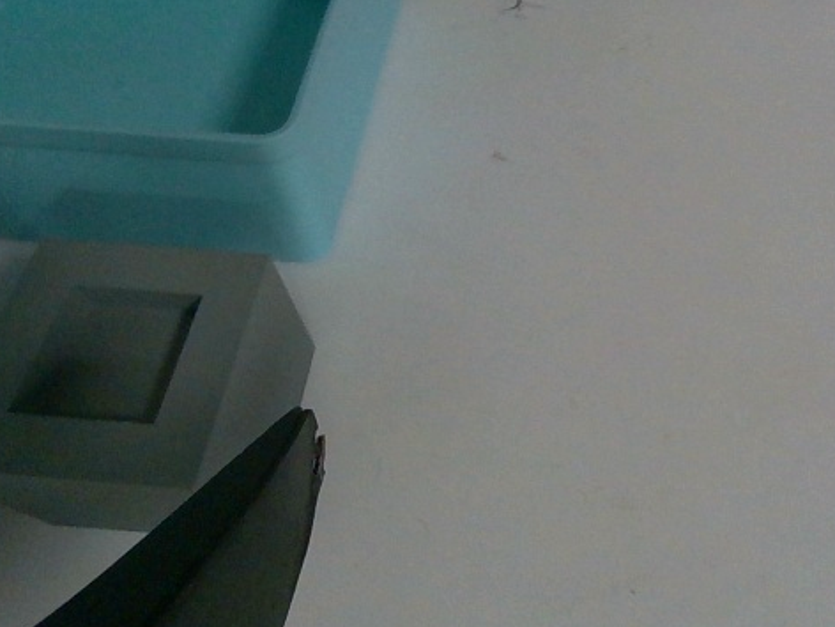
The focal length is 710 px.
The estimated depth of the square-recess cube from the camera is two hundred forty-four millimetres.
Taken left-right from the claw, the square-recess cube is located one hundred forty-seven millimetres to the left.
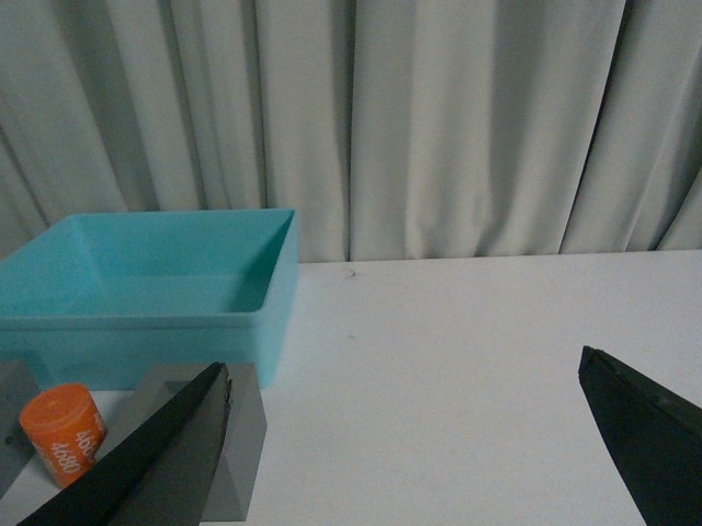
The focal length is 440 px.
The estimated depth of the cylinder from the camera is three hundred twenty-one millimetres.
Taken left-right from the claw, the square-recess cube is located ninety-one millimetres to the left.
